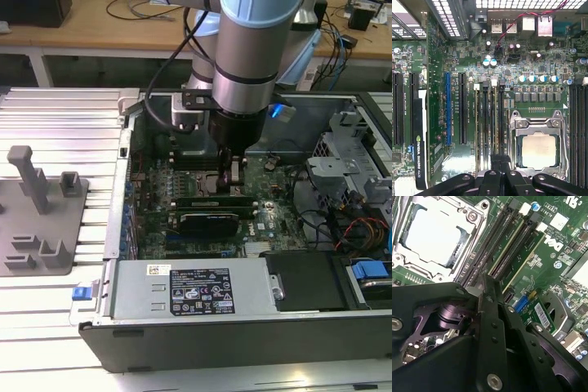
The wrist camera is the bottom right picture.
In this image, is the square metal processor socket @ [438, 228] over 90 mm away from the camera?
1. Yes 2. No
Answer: 1. Yes
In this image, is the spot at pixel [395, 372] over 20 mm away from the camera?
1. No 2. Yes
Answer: 2. Yes
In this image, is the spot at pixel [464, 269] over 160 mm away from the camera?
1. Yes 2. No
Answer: 1. Yes
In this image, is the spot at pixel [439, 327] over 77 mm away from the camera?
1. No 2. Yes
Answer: 2. Yes
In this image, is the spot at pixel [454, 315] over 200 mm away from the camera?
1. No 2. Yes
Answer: 1. No
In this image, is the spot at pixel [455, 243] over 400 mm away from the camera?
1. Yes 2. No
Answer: 2. No
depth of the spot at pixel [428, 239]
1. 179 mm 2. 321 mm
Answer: 1. 179 mm
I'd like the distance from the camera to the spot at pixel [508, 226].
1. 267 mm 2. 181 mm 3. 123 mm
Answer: 2. 181 mm
